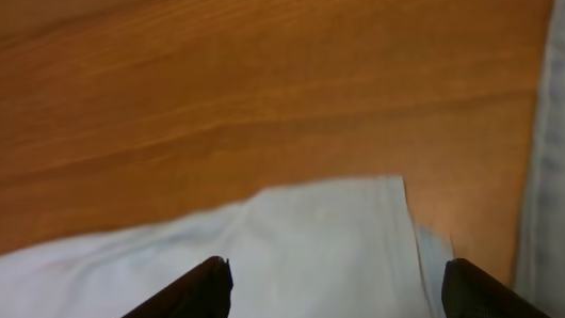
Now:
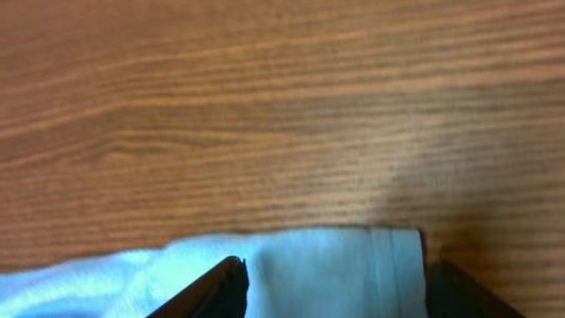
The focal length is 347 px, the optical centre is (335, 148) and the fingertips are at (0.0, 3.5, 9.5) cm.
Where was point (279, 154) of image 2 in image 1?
[321, 146]
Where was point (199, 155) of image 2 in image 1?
[272, 149]
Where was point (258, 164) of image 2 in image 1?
[309, 152]
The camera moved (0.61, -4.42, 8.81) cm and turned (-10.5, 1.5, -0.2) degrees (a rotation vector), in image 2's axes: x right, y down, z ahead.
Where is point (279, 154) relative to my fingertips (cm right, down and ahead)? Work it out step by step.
Match in image 1: (321, 146)
Lens distortion: small
Corrected for the turn = (321, 146) rotated by (10.5, -1.5, 0.2) degrees = (312, 81)
Shift in y = 81 - 154 = -73 px
Pixels from centre = 81 - 148 = -67 px
Depth = (focal length × move down - pixels from centre × move ahead) / shift = (347 × (-4.42) - (-67) × 8.81) / (-73) = (-1533.74 - (-590.27)) / (-73) = -943.47 / (-73) = 12.9 cm
Right of the camera = (x - centre x) × depth / focal length = (279 - 335) × 12.9 / 347 = -2.1 cm
Down from the camera = (y - centre y) × depth / focal length = (154 - 148) × 12.9 / 347 = 0.2 cm
Offset = (right, down, depth) - fingertips = (-2.1, 0.2, 12.9) - (0.0, 3.5, 9.5) = (-2.1, -3.3, 3.4) cm
Would closing now pinch that exact spot? no
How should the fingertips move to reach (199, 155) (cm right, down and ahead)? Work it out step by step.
Match in image 1: (272, 149)
Lens distortion: small
Corrected for the turn = (272, 149) rotated by (10.5, -1.5, 0.2) degrees = (262, 84)
Shift in y = 84 - 155 = -71 px
Pixels from centre = 84 - 148 = -64 px
Depth = (focal length × move down - pixels from centre × move ahead) / shift = (347 × (-4.42) - (-64) × 8.81) / (-71) = (-1533.74 - (-563.84)) / (-71) = -969.9 / (-71) = 13.7 cm
Right of the camera = (x - centre x) × depth / focal length = (199 - 335) × 13.7 / 347 = -5.4 cm
Down from the camera = (y - centre y) × depth / focal length = (155 - 148) × 13.7 / 347 = 0.3 cm
Offset = (right, down, depth) - fingertips = (-5.4, 0.3, 13.7) - (0.0, 3.5, 9.5) = (-5.4, -3.2, 4.2) cm
Would closing now pinch that exact spot? no
